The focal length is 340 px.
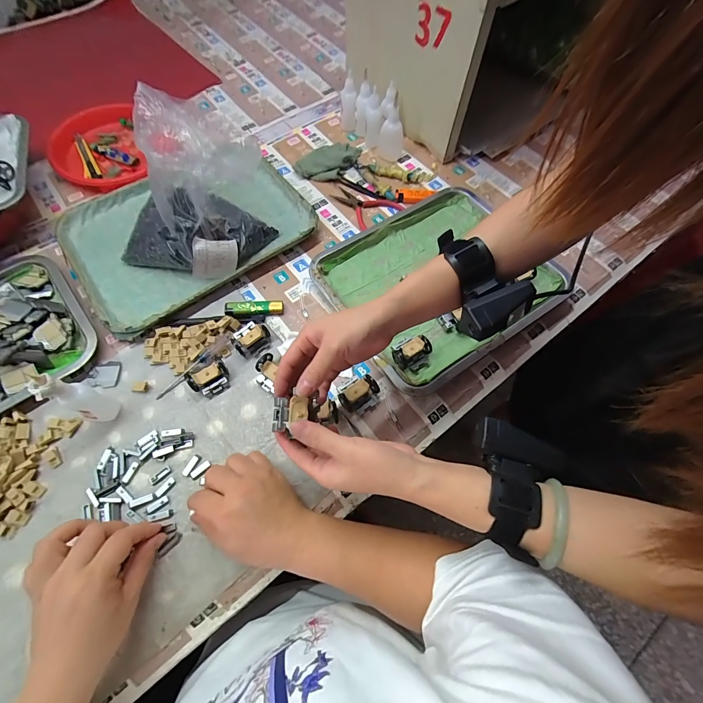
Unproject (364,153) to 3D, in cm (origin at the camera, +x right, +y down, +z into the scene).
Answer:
(2.4, -37.4, 64.3)

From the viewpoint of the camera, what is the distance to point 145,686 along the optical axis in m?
0.326

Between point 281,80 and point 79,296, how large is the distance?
627 mm

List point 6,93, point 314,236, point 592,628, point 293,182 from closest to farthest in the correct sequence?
point 592,628 → point 314,236 → point 293,182 → point 6,93

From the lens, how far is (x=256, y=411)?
42.5cm

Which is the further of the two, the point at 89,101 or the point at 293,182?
the point at 89,101

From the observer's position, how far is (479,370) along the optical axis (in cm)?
45.1

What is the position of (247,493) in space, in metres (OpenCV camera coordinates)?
(-0.101, 0.138, 0.330)

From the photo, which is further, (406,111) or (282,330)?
(406,111)

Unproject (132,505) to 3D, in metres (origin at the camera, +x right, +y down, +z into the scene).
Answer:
(-0.243, 0.171, 0.377)

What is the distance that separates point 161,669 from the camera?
1.084 feet

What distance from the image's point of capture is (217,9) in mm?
863

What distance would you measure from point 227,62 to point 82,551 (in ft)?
3.130

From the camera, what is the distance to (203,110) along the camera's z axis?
2.309 ft

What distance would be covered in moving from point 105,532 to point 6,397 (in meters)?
0.244

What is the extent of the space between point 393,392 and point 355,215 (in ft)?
1.040

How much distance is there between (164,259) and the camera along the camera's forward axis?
1.607 ft

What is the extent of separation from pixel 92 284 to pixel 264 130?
43.0 cm

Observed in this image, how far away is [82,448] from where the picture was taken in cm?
40.5

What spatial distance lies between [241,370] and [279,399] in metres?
0.144

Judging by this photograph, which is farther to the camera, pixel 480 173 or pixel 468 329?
pixel 480 173

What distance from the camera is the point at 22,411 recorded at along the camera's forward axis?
0.421 meters

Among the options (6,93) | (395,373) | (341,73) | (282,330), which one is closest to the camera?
(395,373)
